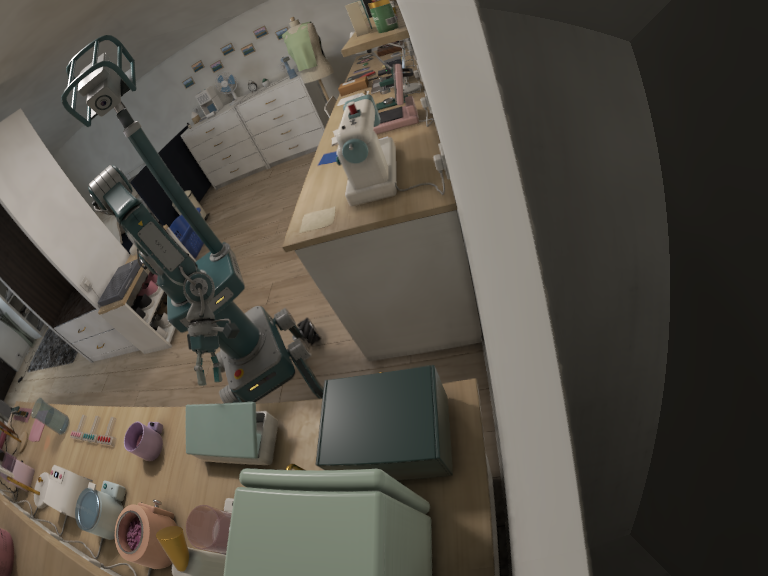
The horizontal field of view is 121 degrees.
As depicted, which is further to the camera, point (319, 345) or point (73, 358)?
point (73, 358)

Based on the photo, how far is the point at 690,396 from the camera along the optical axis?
156 mm

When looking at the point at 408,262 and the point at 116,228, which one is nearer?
the point at 408,262

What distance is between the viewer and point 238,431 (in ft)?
2.20

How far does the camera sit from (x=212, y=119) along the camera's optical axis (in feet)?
11.13

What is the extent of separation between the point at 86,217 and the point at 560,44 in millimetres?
2997

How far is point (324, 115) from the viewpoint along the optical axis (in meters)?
3.62

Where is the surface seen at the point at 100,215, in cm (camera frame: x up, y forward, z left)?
(95.0, 370.1, 371.4)

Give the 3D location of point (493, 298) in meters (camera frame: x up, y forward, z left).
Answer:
(-0.002, 0.075, -0.023)

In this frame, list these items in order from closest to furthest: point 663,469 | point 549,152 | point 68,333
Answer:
point 663,469 → point 549,152 → point 68,333

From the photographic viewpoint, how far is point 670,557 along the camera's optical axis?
6.07 inches

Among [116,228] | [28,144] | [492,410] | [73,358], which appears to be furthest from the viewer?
[116,228]

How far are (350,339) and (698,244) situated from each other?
5.887ft

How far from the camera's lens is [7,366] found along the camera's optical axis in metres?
3.16

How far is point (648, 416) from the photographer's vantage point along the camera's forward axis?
21.9cm

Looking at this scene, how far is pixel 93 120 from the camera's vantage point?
11.786ft

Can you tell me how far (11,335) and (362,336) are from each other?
18.474ft

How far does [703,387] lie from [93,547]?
4.272ft

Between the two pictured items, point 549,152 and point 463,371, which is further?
point 463,371

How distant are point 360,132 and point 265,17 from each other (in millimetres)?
3303

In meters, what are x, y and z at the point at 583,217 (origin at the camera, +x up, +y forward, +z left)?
(0.069, 0.315, -0.195)

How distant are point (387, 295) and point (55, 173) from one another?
99.96 inches

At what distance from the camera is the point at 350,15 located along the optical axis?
87.5cm
